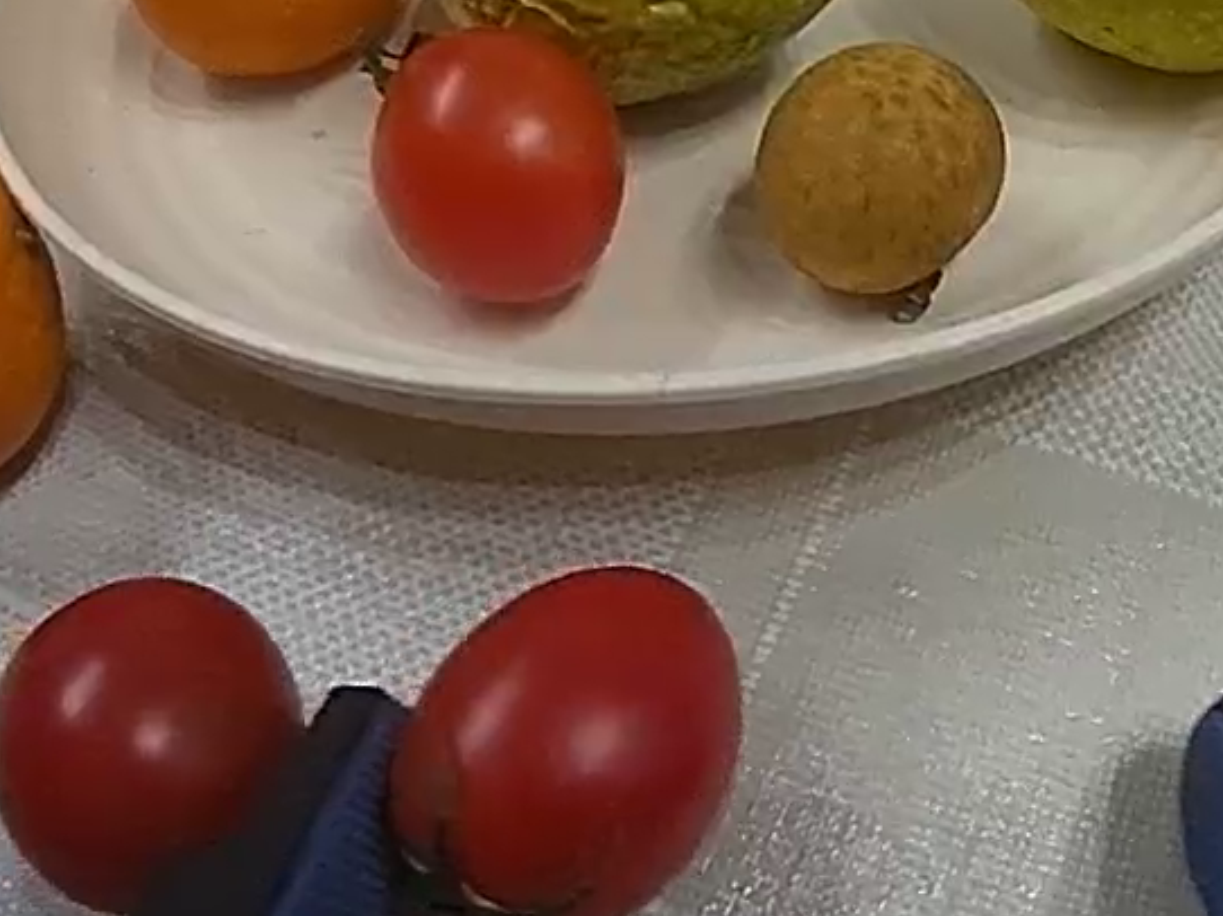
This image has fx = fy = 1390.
**Planning a pinch grasp on the tomato: how wide is it? Use centimeters. A rough figure will do. Spell it out.**
Three centimetres

**Of the two, the tomato and the plate, which one is farther back?**
The plate

**The brown fruit less wide than 6.2 centimetres?**
Yes

